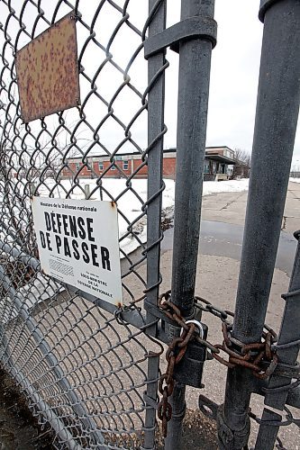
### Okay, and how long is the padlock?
10.9 centimeters end to end.

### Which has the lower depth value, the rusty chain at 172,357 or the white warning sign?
The rusty chain sits closer.

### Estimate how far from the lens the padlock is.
I'd say 53.3 centimeters.

